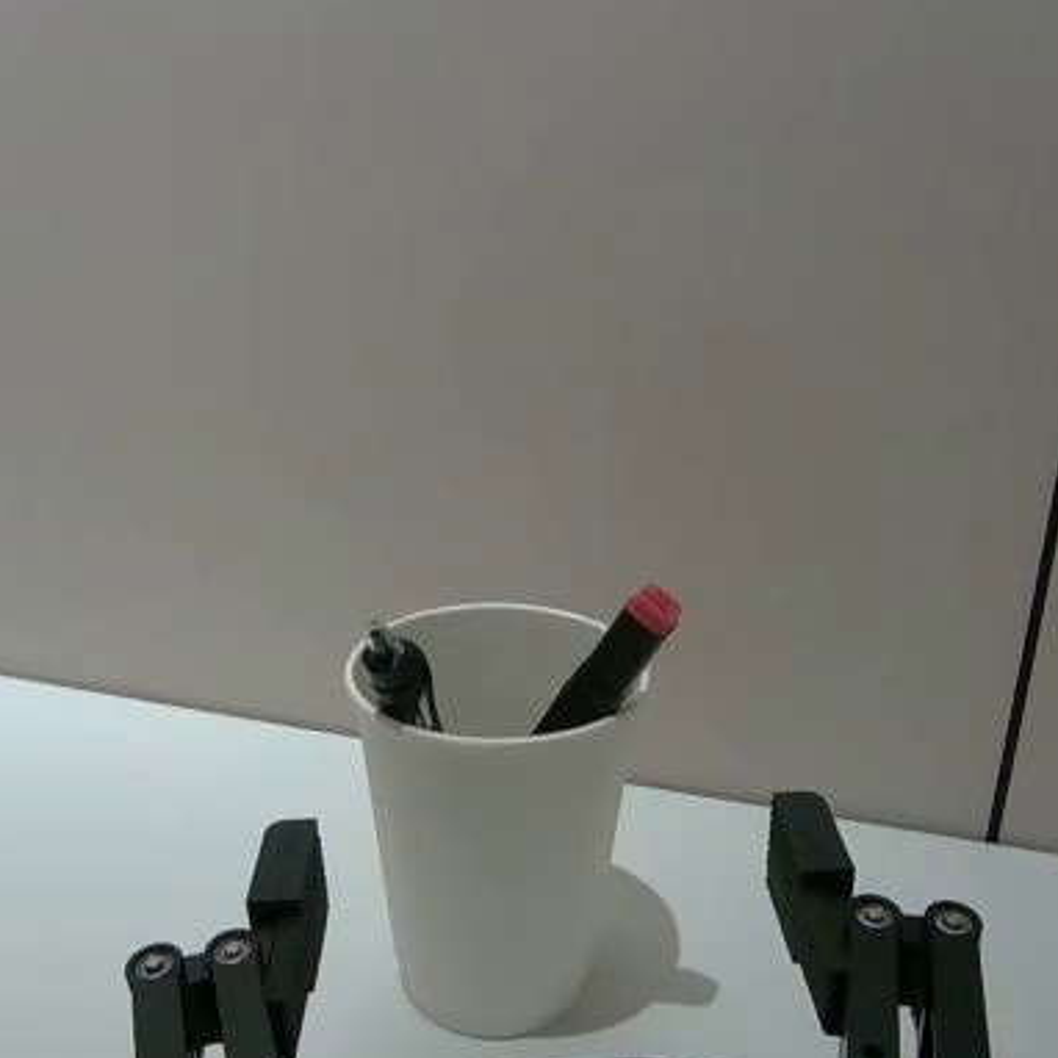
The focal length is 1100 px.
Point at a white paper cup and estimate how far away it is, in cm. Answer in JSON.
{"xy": [499, 818], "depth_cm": 27.6}
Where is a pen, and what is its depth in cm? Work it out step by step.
Position in the image: (602, 679)
Opposite edges: (569, 726), (668, 593)
Apparent size = √((668 − 569)² + (726 − 593)²) = 166 px
True size ≈ 4.3 cm
Distance = focal length × true size / apparent size = 1100 × 4.3 / 166 = 28.5 cm
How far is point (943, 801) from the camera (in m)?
0.414
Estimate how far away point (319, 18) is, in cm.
37.7
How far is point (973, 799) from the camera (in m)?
0.410
